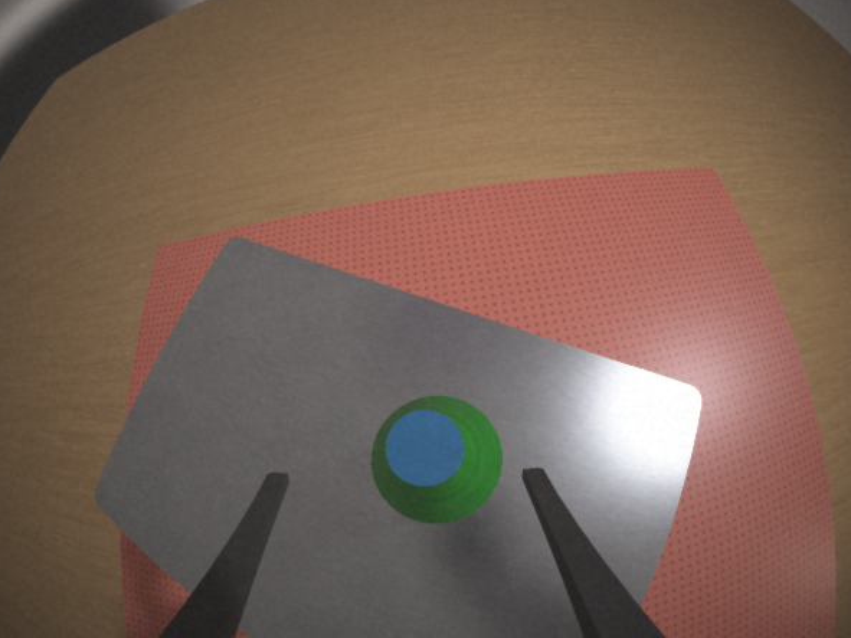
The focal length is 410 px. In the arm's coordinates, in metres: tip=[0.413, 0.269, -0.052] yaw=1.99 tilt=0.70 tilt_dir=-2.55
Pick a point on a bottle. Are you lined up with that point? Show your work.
Bottle: at (435, 458)
Going straight down, the gripper lands at: (411, 480)
Gap right in the image ≈ 0.009 m
Gap up in the image ≈ 0.008 m
Image right, in the arm's axes = (cos(yaw), sin(yaw)) = (cos(1.99), sin(1.99)) = (-0.407, 0.913)
Image up, in the arm's axes = (-sin(yaw), cos(yaw)) = (-0.913, -0.407)
Move = gap right · image right + gap up · image up = 0.009 · (-0.407, 0.913) + 0.008 · (-0.913, -0.407) = (-0.011, 0.005) m
New position = tip + move = (0.413, 0.269) + (-0.011, 0.005) = (0.402, 0.274) m
Length of the move = √((-0.011)² + 0.005²) = 0.012 m
Lined up (within 0.02 m)? 0.012 < 0.02, so yes
